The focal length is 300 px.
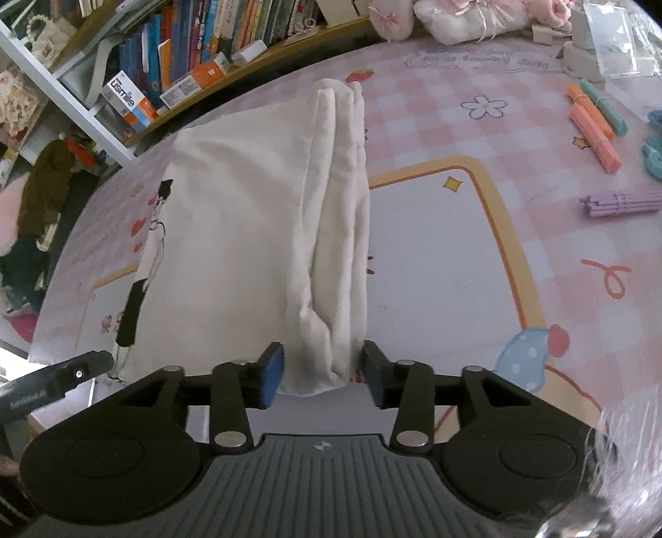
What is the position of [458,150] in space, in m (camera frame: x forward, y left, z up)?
(0.210, -0.108, 0.097)

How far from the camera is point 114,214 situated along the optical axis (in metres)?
0.466

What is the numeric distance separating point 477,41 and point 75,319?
27.41 inches

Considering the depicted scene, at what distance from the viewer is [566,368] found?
11.5cm

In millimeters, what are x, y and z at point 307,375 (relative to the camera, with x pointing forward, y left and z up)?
(139, 6, -47)

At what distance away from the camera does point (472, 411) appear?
0.207 ft

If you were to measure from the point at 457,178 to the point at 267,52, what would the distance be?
0.445m

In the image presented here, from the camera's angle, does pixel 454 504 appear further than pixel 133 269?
No

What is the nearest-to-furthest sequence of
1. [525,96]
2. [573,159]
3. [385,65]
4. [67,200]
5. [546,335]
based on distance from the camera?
[546,335]
[573,159]
[525,96]
[385,65]
[67,200]

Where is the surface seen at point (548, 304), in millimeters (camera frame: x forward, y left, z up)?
(134, -124, -16)

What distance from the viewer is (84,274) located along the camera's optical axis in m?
0.417

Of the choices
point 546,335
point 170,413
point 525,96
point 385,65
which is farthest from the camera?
point 385,65

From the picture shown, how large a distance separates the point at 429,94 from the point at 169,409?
32.4 centimetres

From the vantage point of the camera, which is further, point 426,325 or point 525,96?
point 525,96

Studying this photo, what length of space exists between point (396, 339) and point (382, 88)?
0.277m

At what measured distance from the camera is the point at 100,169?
2.218 feet

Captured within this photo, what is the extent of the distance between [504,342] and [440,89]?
0.831 feet

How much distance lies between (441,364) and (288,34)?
0.571 m

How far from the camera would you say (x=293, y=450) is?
0.054m

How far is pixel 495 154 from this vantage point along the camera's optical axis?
0.635 feet

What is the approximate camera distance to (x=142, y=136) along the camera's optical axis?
0.558 m

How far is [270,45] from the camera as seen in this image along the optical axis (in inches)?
17.67

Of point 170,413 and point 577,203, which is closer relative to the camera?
point 170,413
